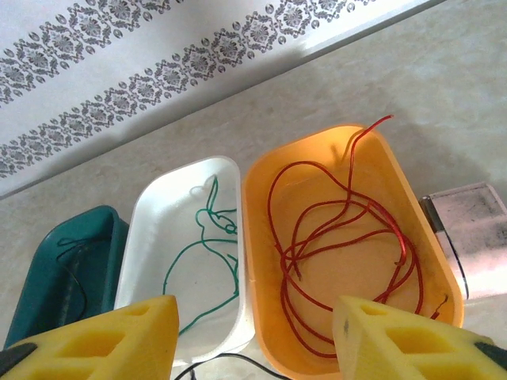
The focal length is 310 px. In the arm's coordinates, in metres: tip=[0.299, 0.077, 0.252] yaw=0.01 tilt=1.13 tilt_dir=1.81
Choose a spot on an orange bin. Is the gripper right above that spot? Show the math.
Orange bin: pixel (358, 269)
Spot straight below the gripper: (372, 378)
Gap right in the picture ~ 0.006 m, after correcting for the viewing angle (in raw pixels, the point is left of the landing spot)
Gap up in the picture ~ 0.097 m
Picture right, in the arm's axes = (cos(yaw), sin(yaw)) = (cos(0.01), sin(0.01)) = (1.000, 0.010)
Picture up, in the arm's axes = (-sin(yaw), cos(yaw)) = (-0.010, 1.000)
Move = gap right * picture right + gap up * picture up = 0.006 * (1.000, 0.010) + 0.097 * (-0.010, 1.000) = (0.005, 0.097) m
Goal = tip + move = (0.299, 0.077) + (0.005, 0.097) = (0.304, 0.174) m
Length of the move = sqrt(0.005**2 + 0.097**2) = 0.097 m
Lined up (within 0.02 m)? 0.097 >= 0.02, so no
